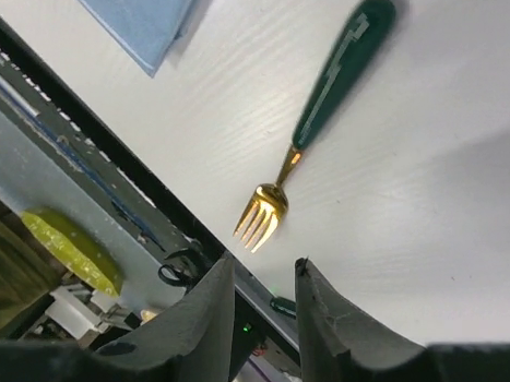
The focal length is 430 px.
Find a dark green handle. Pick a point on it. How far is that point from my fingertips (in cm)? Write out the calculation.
Where the fingertips would meet: pixel (264, 264), depth ≈ 14.9 cm
Dark green handle: pixel (370, 23), depth ≈ 14.1 cm
Ahead = object depth − fingertip depth = 14.1 − 14.9 = -0.8 cm
Right of the fingertips ≈ 3.5 cm
Down from the fingertips ≈ -8.1 cm
Total distance = √(ahead² + right² + down²) = √((-0.8)² + 3.5² + (-8.1)²) = 8.9 cm
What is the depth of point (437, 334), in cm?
27.0
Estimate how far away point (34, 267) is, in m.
1.03
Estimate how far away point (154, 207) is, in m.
0.39
